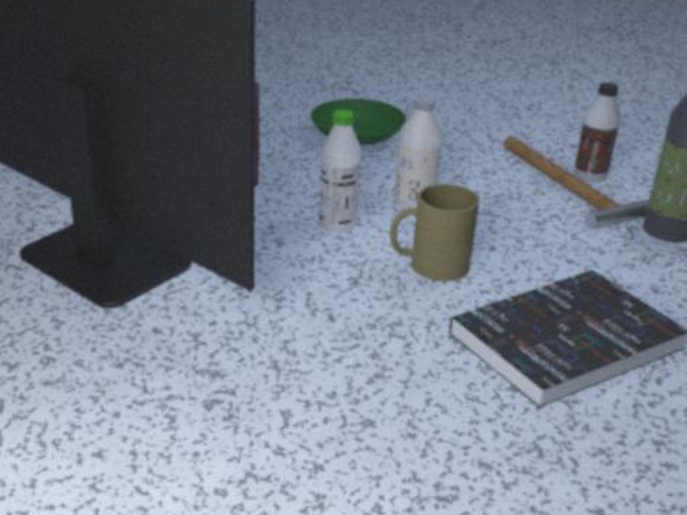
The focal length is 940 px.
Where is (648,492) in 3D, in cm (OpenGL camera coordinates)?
(31.4, -24.4, -102.2)

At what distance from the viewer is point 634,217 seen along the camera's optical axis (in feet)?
4.992

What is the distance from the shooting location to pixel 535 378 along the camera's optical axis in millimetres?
1132

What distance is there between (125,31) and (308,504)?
0.591 m

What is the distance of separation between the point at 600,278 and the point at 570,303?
8.3 cm

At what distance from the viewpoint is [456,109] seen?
1.896 meters

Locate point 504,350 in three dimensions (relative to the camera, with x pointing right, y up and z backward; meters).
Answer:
(0.193, -0.113, -1.175)

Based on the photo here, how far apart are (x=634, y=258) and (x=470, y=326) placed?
0.352m

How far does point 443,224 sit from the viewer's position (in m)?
1.304

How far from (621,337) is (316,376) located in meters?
0.382

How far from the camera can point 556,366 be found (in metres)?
1.154

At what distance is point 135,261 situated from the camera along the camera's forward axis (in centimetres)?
133.3

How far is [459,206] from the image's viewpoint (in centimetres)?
137.2

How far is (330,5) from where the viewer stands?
247.4 cm

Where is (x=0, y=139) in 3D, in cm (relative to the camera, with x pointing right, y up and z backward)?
(-52.4, 18.1, -139.8)

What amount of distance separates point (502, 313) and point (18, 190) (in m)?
0.814

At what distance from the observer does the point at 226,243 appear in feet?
3.773
